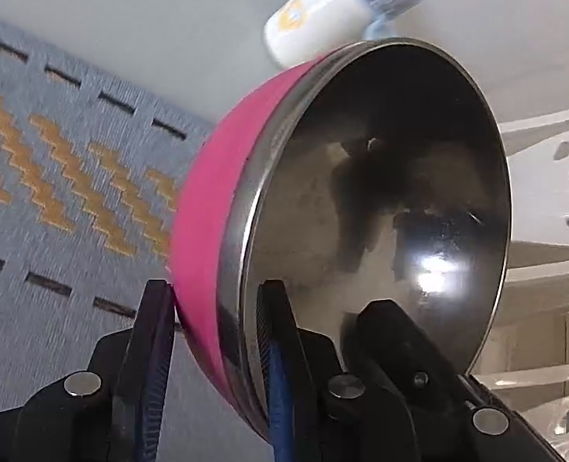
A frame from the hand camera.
pixel [226, 43] distance from viewpoint (cm) = 37
pixel [550, 352] or pixel [466, 275] in front = pixel [466, 275]
point-to-point distance pixel [108, 218]–pixel [339, 126] (cm) = 17
camera-to-pixel [339, 126] distance (cm) = 16
